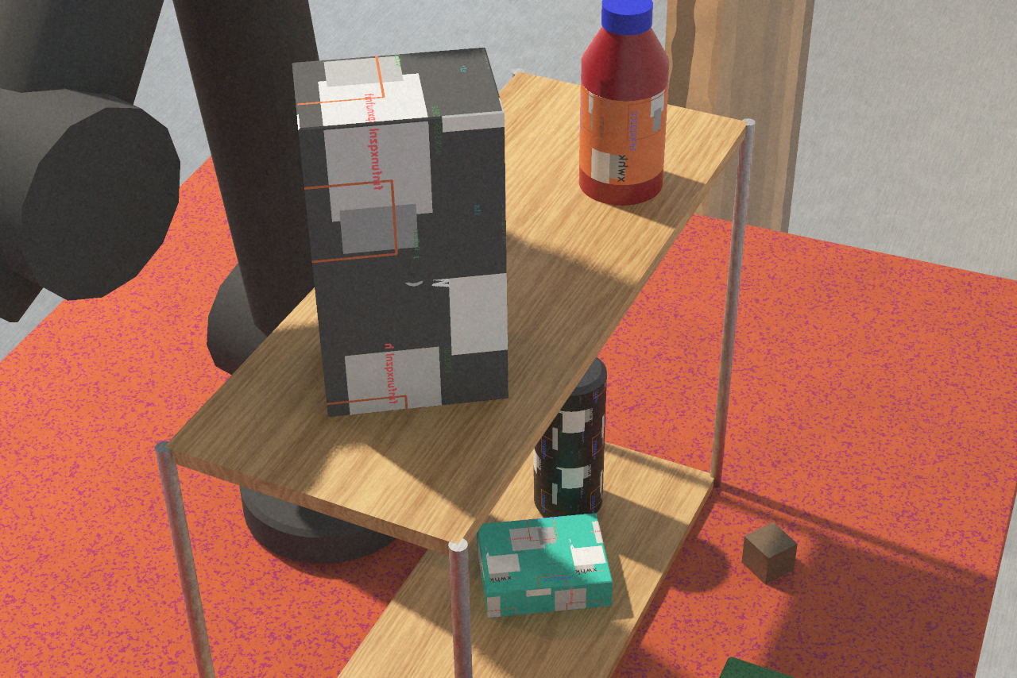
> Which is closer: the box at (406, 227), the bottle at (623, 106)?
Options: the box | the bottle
the box
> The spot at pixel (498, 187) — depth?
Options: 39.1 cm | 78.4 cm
78.4 cm
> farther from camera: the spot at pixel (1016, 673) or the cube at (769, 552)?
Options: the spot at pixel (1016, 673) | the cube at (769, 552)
the spot at pixel (1016, 673)
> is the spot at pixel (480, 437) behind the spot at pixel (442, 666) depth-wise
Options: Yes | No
No
